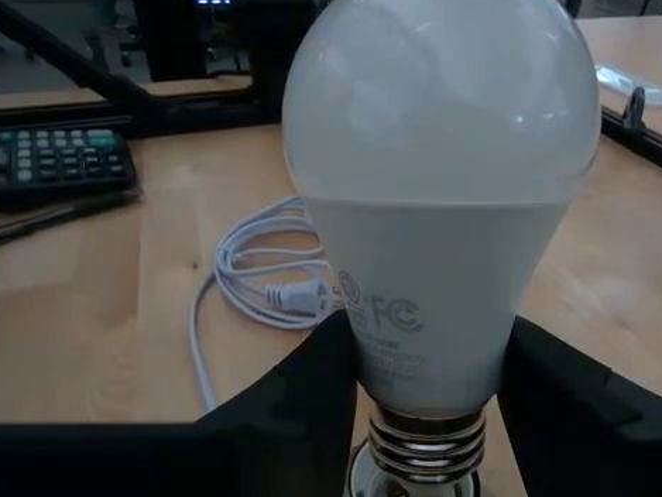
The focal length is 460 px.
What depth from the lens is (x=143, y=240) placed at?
36.6cm

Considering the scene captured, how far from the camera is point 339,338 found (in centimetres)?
8.8

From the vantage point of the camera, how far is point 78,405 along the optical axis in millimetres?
253

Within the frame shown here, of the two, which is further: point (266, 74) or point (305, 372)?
point (266, 74)

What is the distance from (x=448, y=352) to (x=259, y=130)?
1.559 feet

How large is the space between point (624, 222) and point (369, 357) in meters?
0.379

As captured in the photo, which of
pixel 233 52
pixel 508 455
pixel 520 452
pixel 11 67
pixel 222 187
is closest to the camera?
pixel 520 452

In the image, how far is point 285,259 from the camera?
34.5 centimetres

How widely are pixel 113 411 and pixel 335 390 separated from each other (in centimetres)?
21.6

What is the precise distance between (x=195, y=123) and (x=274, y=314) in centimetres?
30.4

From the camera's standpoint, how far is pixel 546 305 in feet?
0.979

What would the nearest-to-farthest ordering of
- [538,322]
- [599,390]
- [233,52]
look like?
[599,390]
[538,322]
[233,52]

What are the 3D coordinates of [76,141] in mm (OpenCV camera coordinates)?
(-236, -100, 452)

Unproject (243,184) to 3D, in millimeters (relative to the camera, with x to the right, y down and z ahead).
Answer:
(-79, -59, 429)

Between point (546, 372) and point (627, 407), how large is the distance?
1.4 cm

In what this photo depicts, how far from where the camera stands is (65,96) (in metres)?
0.573

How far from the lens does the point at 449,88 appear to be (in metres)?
0.065

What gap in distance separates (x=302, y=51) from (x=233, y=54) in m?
0.476

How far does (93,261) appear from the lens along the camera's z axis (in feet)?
1.139

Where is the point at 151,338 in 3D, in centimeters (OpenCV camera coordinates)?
(-10.7, 5.4, 28.8)

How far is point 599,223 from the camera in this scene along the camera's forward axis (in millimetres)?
373

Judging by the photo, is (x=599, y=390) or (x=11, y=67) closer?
(x=599, y=390)

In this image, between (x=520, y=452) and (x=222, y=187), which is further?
(x=222, y=187)
